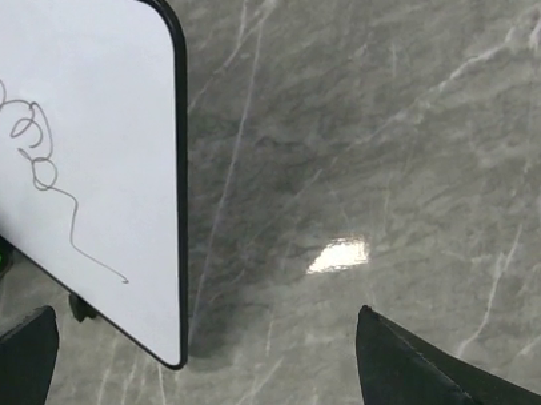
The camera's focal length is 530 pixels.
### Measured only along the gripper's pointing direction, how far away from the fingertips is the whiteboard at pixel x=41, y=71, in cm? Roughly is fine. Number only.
24

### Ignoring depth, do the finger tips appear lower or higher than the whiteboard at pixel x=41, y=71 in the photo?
lower

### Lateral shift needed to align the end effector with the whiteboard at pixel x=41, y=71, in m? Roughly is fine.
0.12 to the left

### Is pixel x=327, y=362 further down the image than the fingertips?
yes

